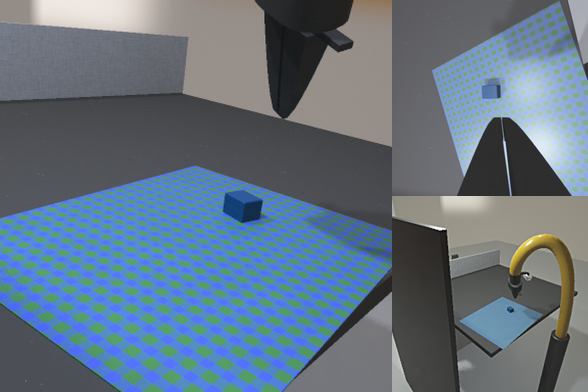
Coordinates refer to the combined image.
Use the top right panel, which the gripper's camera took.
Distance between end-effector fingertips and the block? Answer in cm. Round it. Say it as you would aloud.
Twelve centimetres.
